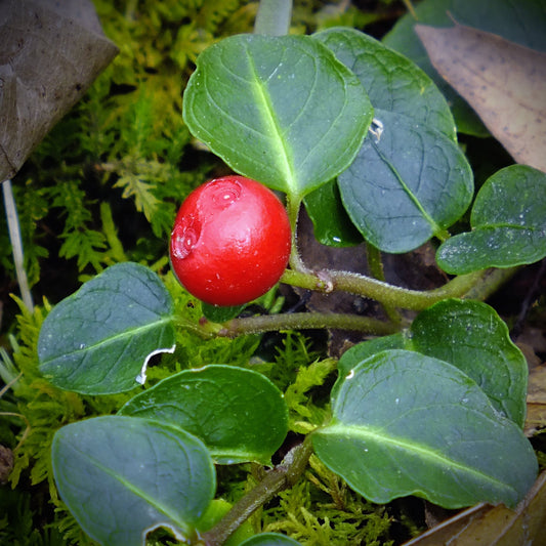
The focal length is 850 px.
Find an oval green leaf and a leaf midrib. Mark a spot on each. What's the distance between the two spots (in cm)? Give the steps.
Oval green leaf: pixel (423, 434), depth ≈ 5.8 cm
Leaf midrib: pixel (410, 448), depth ≈ 5.8 cm
Difference across the image ≈ 0.1 cm
Depth difference = 5.8 - 5.8 = 0.0 cm
Total distance = sqrt(difference across the image^2 + depth difference^2) = sqrt(0.1^2 + 0.0^2) = 0.1 cm
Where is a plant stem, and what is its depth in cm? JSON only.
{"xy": [383, 288], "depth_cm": 6.8}
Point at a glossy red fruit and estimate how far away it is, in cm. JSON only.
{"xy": [231, 241], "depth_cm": 5.6}
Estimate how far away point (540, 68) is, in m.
0.079
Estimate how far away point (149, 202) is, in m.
0.081
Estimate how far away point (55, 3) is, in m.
0.076
